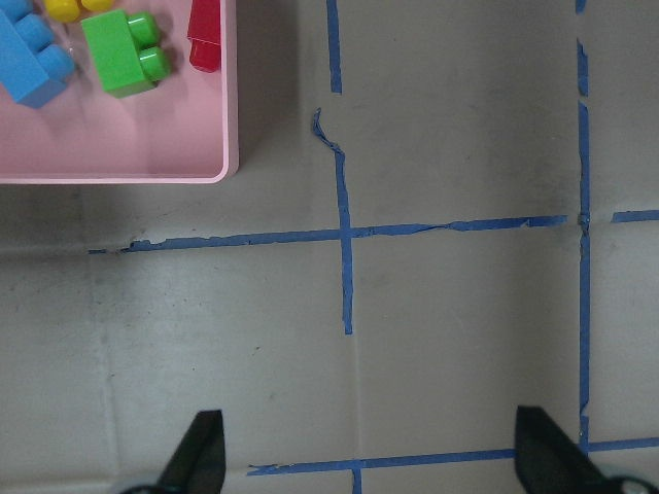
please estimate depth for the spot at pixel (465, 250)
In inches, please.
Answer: 18.7 in
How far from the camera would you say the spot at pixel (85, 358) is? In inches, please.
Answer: 18.8 in
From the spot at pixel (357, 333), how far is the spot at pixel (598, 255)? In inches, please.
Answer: 10.0 in
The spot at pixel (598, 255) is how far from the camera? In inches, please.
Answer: 18.8 in
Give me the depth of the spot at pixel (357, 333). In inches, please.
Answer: 18.9 in
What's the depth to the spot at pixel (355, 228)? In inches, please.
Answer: 18.5 in
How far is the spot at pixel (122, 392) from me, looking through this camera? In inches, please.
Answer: 18.9 in
